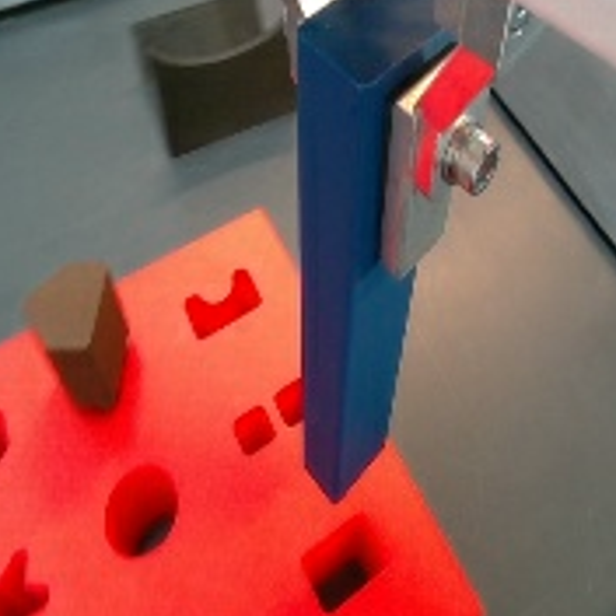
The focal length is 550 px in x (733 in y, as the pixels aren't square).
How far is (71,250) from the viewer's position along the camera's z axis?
422 millimetres

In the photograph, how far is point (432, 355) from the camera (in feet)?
1.215

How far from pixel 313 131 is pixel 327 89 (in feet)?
0.036

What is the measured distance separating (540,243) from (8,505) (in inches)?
14.69

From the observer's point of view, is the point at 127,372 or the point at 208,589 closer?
the point at 208,589

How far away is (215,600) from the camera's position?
0.252m

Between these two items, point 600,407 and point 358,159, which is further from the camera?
point 600,407

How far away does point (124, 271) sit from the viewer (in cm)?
41.2

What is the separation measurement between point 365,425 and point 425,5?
113 millimetres

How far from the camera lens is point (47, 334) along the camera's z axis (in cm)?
26.2

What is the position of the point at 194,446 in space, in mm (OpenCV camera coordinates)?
(-59, 54, 289)

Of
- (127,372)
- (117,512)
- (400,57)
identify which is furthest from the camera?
(127,372)

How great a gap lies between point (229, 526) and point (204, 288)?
0.377 ft

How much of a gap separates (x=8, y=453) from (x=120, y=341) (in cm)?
7.0

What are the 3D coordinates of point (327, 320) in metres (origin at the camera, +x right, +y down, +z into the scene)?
(0.006, 0.003, 0.162)

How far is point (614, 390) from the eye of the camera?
35.3 centimetres

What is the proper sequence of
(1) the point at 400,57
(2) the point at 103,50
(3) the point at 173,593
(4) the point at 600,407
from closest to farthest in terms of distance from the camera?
(1) the point at 400,57 < (3) the point at 173,593 < (4) the point at 600,407 < (2) the point at 103,50

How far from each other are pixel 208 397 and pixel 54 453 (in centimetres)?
8.1

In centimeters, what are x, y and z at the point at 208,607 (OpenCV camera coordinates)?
(-4.5, 10.3, 25.1)

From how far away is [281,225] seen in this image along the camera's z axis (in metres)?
0.429

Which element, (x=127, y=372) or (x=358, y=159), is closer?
(x=358, y=159)

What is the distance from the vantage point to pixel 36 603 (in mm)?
264

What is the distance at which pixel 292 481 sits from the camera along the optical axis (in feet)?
0.913
